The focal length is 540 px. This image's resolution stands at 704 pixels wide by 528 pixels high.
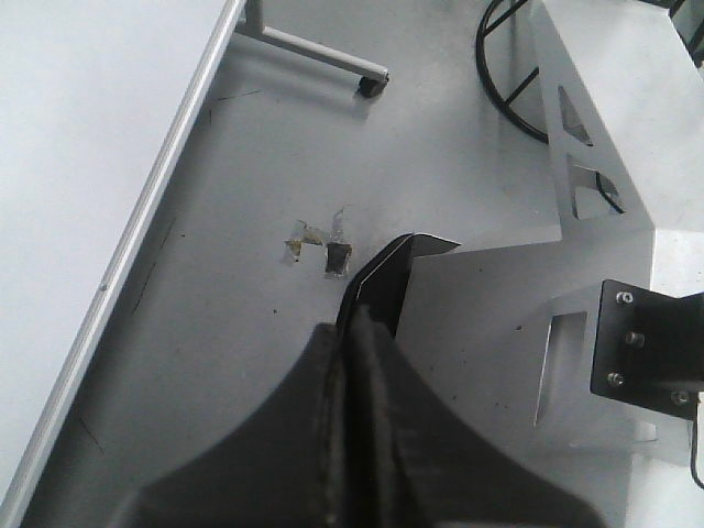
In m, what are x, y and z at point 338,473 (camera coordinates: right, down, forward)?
(-0.002, 0.036, 0.084)

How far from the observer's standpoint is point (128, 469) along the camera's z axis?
3.101 ft

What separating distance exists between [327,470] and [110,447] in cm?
102.9

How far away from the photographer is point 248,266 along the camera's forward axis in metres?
1.077

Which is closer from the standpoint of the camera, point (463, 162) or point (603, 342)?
point (603, 342)

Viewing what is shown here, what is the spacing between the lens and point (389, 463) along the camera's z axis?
0.236 feet

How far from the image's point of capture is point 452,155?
1216 mm

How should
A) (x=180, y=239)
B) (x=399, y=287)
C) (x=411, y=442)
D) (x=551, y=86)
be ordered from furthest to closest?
1. (x=180, y=239)
2. (x=399, y=287)
3. (x=551, y=86)
4. (x=411, y=442)

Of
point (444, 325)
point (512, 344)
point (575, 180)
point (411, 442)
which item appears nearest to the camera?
point (411, 442)

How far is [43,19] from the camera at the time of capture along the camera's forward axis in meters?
0.324

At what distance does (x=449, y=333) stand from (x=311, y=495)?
0.686m

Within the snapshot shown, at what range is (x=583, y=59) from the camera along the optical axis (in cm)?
41.6

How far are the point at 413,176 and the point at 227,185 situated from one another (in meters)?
0.400

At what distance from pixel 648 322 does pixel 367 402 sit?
28.9cm

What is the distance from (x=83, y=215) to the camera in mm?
364

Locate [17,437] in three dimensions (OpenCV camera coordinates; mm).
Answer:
(-212, 125, 343)

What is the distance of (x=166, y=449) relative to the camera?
96.3 centimetres

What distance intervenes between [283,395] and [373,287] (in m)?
0.907

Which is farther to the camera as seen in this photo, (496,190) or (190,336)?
(496,190)

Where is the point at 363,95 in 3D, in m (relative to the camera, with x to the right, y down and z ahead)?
(0.024, -0.327, 1.223)

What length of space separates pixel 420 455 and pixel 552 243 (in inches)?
21.98

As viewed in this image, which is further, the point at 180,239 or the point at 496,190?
the point at 496,190

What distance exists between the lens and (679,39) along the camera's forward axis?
422 millimetres
